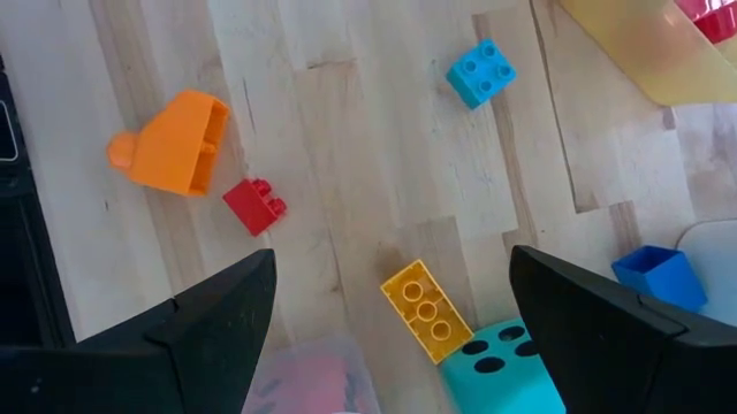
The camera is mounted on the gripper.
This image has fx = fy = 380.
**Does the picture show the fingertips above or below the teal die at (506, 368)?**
In the picture, the fingertips are above the teal die at (506, 368).

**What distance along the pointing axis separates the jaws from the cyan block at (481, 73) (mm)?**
Looks like 165 mm.

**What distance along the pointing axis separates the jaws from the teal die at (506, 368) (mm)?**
Looks like 68 mm.

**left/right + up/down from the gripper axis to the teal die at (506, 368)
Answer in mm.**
In the end effector's frame, pointing the fingers straight at the teal die at (506, 368) calls for a shift of 67 mm right and 103 mm down.

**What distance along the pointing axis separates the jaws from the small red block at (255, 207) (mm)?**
Looks like 119 mm.

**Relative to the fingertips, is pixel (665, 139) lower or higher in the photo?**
Pixel (665, 139) is higher in the photo.

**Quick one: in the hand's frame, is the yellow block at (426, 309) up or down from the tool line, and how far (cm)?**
In the gripper frame, the vertical correction needed to align with the yellow block at (426, 309) is 9.6 cm down.

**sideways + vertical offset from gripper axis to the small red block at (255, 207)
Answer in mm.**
Move the gripper 79 mm left and 26 mm down.

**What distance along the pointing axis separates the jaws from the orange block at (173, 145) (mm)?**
Looks like 129 mm.

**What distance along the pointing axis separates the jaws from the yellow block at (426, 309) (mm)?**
Looks like 112 mm.

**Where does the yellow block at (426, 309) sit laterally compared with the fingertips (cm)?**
Should be 2.9 cm right.

